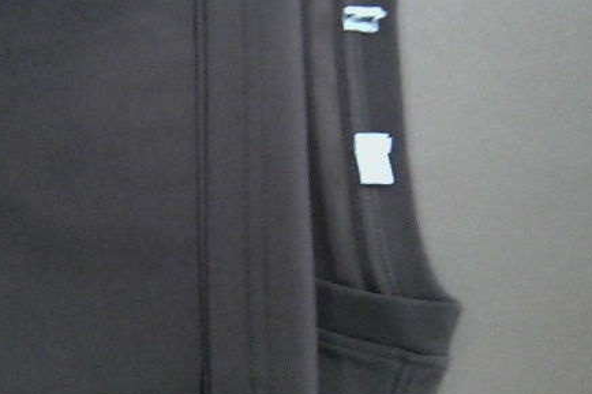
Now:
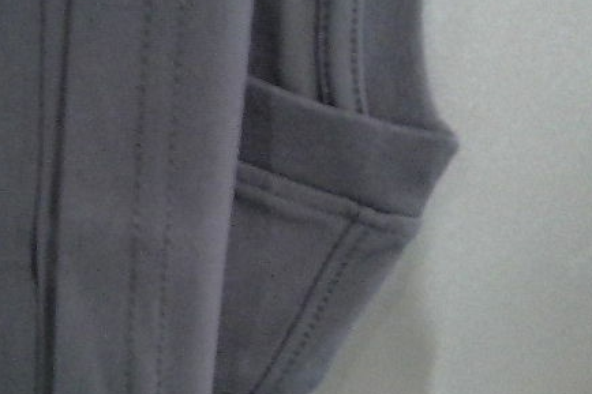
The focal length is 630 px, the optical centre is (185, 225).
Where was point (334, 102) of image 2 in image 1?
[379, 290]
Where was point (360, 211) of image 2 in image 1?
[408, 355]
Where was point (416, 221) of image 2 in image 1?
[446, 358]
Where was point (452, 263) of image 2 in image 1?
[480, 385]
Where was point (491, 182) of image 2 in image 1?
[494, 328]
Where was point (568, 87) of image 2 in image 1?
[530, 264]
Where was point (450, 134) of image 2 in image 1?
[455, 302]
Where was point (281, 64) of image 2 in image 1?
[342, 273]
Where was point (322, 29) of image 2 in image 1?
[362, 251]
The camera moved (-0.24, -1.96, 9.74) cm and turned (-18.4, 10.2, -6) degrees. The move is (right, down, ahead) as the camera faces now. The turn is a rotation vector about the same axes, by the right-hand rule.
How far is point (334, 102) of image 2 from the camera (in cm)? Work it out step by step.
Match in image 1: (379, 290)
Lens distortion: small
Without the rotation = (379, 290) rotated by (18.4, -10.2, 6) degrees = (266, 100)
Shift in x = 266 − 334 = -68 px
Pixels from centre = 266 − 185 = 81 px
Depth = (focal length × move right − pixels from centre × move ahead) / shift = (630 × (-0.24) − 81 × 9.74) / (-68) = (-151.2 − 788.94) / (-68) = -940.14 / (-68) = 13.8 cm
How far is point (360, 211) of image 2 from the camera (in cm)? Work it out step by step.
Match in image 1: (408, 355)
Lens distortion: small
Without the rotation = (408, 355) rotated by (18.4, -10.2, 6) degrees = (281, 165)
Shift in x = 281 − 360 = -79 px
Pixels from centre = 281 − 185 = 96 px
Depth = (focal length × move right − pixels from centre × move ahead) / shift = (630 × (-0.24) − 96 × 9.74) / (-79) = (-151.2 − 935.04) / (-79) = -1086.24 / (-79) = 13.7 cm
